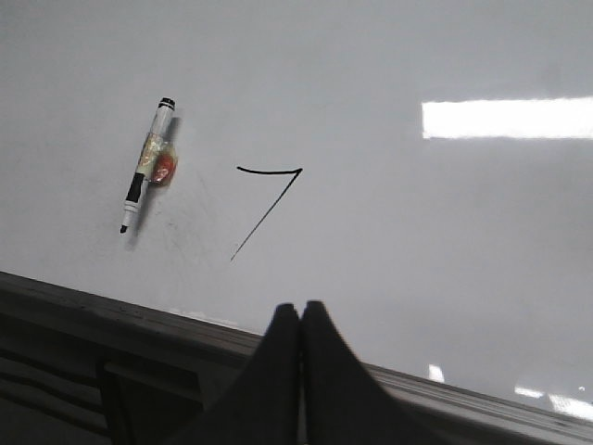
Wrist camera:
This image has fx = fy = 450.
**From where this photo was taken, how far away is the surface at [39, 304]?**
around 0.475 metres

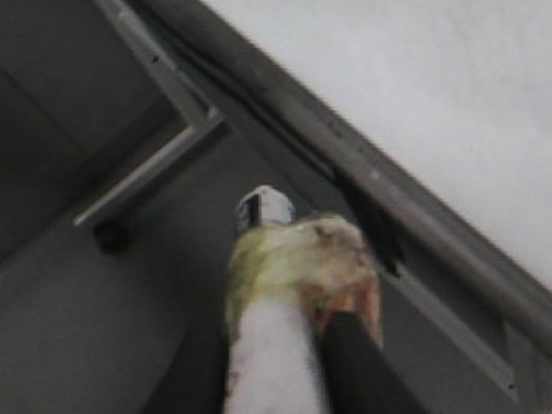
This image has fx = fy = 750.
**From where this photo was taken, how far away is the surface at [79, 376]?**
around 1.312 metres

